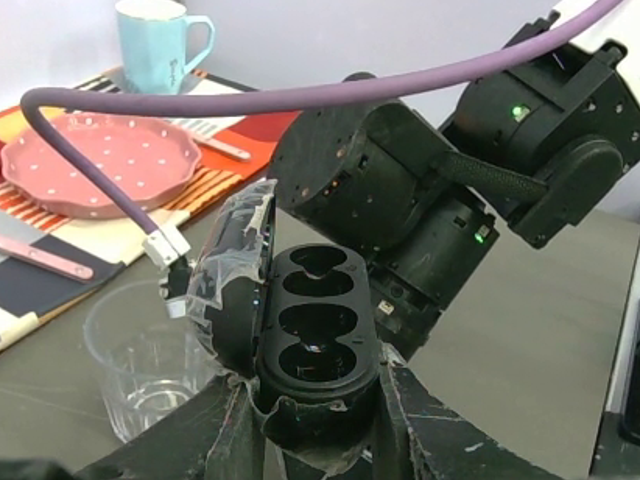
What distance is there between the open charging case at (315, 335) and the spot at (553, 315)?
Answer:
My estimate is 47 centimetres.
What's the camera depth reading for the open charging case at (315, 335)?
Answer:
About 13 centimetres from the camera.
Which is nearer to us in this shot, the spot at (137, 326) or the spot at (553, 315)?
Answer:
the spot at (137, 326)
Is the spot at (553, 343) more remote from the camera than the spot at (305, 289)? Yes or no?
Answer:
Yes
